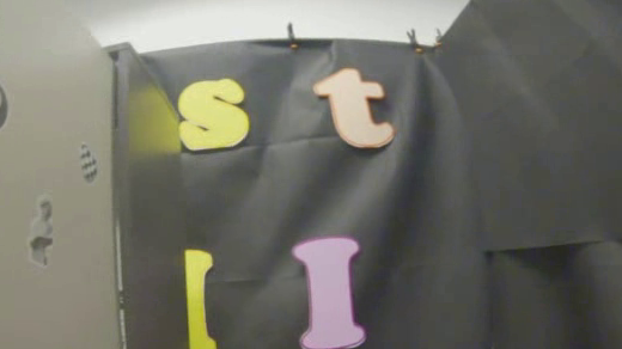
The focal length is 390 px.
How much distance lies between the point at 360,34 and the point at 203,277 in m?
1.017

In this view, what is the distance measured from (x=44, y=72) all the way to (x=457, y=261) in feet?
3.152

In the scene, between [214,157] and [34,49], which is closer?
[34,49]

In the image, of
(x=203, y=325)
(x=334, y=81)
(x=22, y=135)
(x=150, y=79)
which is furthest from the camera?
(x=334, y=81)

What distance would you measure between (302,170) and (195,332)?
21.12 inches

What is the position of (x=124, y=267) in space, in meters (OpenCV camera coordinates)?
(-0.211, 0.117, 0.389)

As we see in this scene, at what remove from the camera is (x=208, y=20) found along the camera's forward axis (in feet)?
4.129

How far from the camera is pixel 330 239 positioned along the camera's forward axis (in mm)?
915

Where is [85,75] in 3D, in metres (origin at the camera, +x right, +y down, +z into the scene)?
(-0.238, -0.148, 0.379)

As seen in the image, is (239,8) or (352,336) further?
(239,8)

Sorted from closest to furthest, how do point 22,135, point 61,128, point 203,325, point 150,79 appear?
1. point 22,135
2. point 61,128
3. point 150,79
4. point 203,325

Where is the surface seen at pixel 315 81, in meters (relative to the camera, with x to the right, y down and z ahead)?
(0.030, -0.309, 1.095)

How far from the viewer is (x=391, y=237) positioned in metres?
0.940

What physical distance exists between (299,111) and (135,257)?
2.410 ft

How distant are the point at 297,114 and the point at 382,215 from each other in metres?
0.375

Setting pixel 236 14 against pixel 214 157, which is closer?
pixel 214 157

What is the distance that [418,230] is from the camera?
0.955m

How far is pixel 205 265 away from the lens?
0.882m

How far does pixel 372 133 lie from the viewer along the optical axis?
1042mm

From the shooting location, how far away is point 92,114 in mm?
387

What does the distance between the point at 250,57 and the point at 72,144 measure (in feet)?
2.875

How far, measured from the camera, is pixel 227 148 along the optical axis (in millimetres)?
1003

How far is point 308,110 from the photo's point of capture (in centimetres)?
105.7
